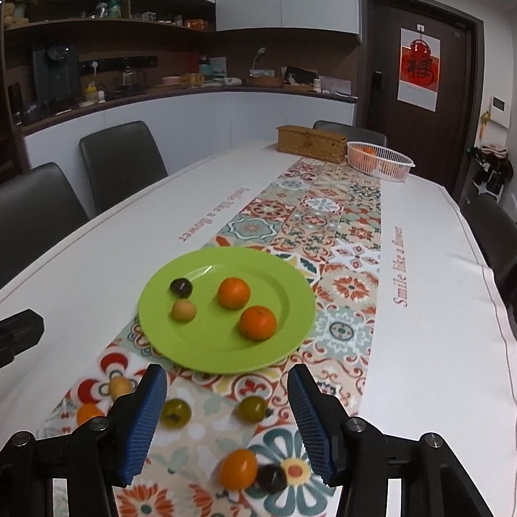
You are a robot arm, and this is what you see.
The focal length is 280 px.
Side to side, the width of the green plate is about 213 mm.
A gripper closing on the large orange located at (x=257, y=325) needs an opening of about 41 mm.
The 3D distance between the green fruit located at (x=251, y=409) and the dark fruit located at (x=272, y=477) comes to 66 mm.
The camera is separated from the dark fruit located at (x=272, y=477) by 187 mm.
Between the large orange located at (x=257, y=325) and the green fruit located at (x=251, y=409), the greater distance from the camera belongs to the large orange.
